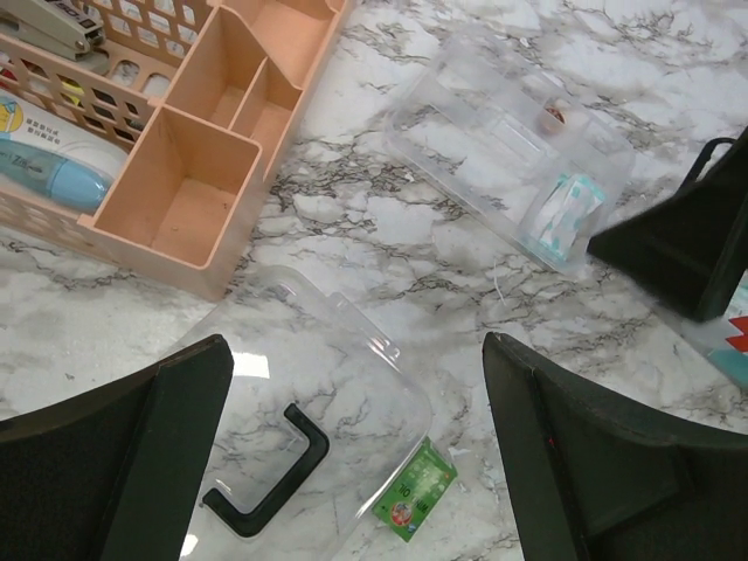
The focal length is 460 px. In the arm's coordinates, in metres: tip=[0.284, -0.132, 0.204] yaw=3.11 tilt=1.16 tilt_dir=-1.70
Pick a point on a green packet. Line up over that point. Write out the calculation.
Green packet: pixel (416, 490)
Spot straight below the gripper: (305, 383)
Offset right in the image ≈ 0.076 m
Offset up in the image ≈ -0.072 m
Image right, in the arm's axes = (cos(yaw), sin(yaw)) = (cos(3.11), sin(3.11)) = (-1.000, 0.032)
Image up, in the arm's axes = (-sin(yaw), cos(yaw)) = (-0.032, -1.000)
Move = offset right × image right + offset up × image up = 0.076 × (-1.000, 0.032) + (-0.072) × (-0.032, -1.000) = (-0.074, 0.074) m
Goal = tip + move = (0.284, -0.132) + (-0.074, 0.074) = (0.210, -0.058) m
Distance to move = √((-0.074)² + 0.074²) = 0.105 m
Lined up to begin with (within 0.02 m)? 0.105 ≥ 0.02, so no
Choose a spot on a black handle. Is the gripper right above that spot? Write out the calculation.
Black handle: pixel (248, 525)
Spot straight below the gripper: (305, 383)
Offset right in the image ≈ -0.033 m
Offset up in the image ≈ -0.088 m
Image right, in the arm's axes = (cos(yaw), sin(yaw)) = (cos(3.11), sin(3.11)) = (-1.000, 0.032)
Image up, in the arm's axes = (-sin(yaw), cos(yaw)) = (-0.032, -1.000)
Move = offset right × image right + offset up × image up = -0.033 × (-1.000, 0.032) + (-0.088) × (-0.032, -1.000) = (0.036, 0.087) m
Goal = tip + move = (0.284, -0.132) + (0.036, 0.087) = (0.320, -0.045) m
Distance to move = √(0.036² + 0.087²) = 0.094 m
Lined up (within 0.02 m)? 0.094 ≥ 0.02, so no
